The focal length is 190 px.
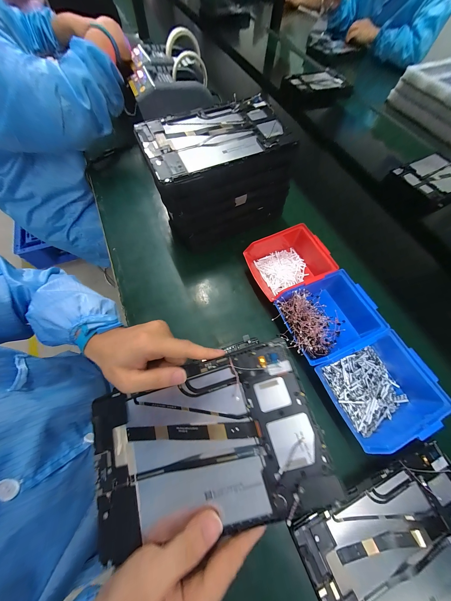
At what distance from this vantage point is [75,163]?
52.7 cm

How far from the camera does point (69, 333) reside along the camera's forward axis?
252mm

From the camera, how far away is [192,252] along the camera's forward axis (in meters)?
0.43

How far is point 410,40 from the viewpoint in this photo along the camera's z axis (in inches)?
29.84

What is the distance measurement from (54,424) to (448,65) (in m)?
1.35

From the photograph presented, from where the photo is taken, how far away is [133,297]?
1.257 ft

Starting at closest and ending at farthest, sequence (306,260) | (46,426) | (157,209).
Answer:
(46,426), (306,260), (157,209)

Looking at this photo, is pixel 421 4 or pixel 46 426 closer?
pixel 46 426

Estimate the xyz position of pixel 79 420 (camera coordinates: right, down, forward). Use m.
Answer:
(-0.213, 0.176, 0.281)

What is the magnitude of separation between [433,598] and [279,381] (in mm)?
315

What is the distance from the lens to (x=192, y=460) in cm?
19.4

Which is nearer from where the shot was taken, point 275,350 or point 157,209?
point 275,350

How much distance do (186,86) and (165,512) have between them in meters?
0.78

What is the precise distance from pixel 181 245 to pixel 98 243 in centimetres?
47.9

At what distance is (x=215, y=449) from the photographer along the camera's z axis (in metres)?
0.19

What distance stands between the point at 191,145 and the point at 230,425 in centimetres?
40.5

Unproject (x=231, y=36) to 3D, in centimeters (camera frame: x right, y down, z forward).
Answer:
(3.3, -147.5, 107.3)

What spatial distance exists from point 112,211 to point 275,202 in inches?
15.50

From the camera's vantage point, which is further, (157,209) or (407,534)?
(157,209)

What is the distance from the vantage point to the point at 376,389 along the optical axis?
306 millimetres

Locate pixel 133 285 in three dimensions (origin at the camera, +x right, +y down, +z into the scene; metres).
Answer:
(-0.190, -0.032, 0.395)

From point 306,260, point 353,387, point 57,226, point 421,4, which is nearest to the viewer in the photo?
point 353,387

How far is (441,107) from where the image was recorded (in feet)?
2.00
